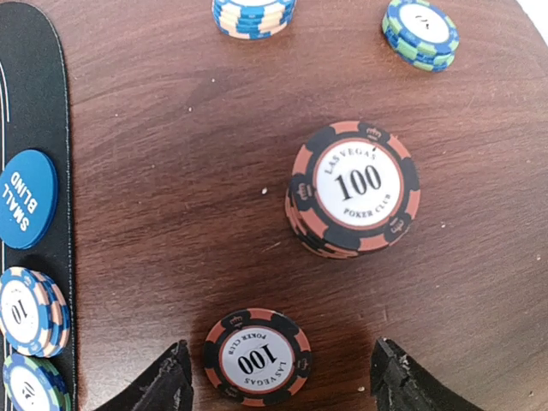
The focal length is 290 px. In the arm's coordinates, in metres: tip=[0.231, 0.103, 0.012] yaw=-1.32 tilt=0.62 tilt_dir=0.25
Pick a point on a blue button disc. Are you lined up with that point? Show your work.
Blue button disc: pixel (29, 184)
Spot straight below the gripper: (282, 356)
Offset right in the picture ≈ -0.117 m
Offset up in the picture ≈ 0.066 m
Picture right, in the arm's axes = (cos(yaw), sin(yaw)) = (cos(-1.32), sin(-1.32)) = (0.248, -0.969)
Picture up, in the arm's axes = (-sin(yaw), cos(yaw)) = (0.969, 0.248)
Move = offset right · picture right + offset up · picture up = -0.117 · (0.248, -0.969) + 0.066 · (0.969, 0.248) = (0.035, 0.130) m
Target = tip + move = (0.231, 0.103) + (0.035, 0.130) = (0.266, 0.233) m
Length of the move = √(0.035² + 0.130²) = 0.135 m
Lined up (within 0.02 m)? 0.135 ≥ 0.02, so no
